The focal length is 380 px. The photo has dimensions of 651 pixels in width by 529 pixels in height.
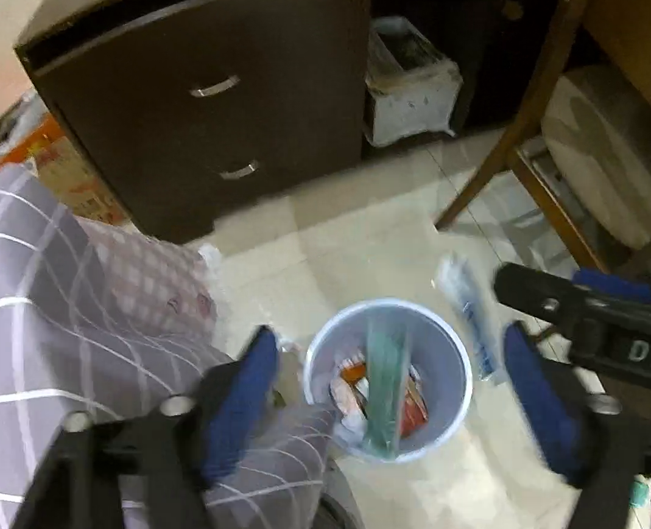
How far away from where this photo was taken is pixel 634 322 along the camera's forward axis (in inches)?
3.38

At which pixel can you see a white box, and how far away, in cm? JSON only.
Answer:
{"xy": [410, 88], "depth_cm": 78.5}

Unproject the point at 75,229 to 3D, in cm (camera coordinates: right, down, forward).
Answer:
(-16.3, -1.8, 20.2)

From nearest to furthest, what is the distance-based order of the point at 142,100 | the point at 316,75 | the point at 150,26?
1. the point at 150,26
2. the point at 142,100
3. the point at 316,75

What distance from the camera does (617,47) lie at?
0.924 feet

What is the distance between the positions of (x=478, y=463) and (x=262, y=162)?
81.3cm

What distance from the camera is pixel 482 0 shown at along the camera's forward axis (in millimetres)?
615

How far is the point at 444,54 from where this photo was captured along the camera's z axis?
0.837 metres

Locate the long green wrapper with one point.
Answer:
(386, 383)

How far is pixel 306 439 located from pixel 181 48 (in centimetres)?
54.5

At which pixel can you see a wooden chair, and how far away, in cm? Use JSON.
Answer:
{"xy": [617, 155], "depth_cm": 47.2}

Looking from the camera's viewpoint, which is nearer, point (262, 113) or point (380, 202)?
point (262, 113)

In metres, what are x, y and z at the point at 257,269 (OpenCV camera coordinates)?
(-0.163, 0.014, 0.891)

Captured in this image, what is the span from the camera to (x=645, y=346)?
3.34 inches

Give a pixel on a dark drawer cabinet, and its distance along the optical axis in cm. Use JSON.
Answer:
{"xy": [215, 82], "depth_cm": 56.5}

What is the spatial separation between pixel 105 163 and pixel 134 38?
274 millimetres

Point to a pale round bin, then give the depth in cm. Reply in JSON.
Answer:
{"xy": [319, 350], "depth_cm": 55.4}

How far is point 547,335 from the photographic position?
2.114 feet

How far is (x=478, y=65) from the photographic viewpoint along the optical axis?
0.747 m

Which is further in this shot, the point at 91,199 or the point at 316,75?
the point at 91,199

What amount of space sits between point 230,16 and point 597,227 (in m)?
0.701

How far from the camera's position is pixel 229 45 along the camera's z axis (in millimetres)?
506
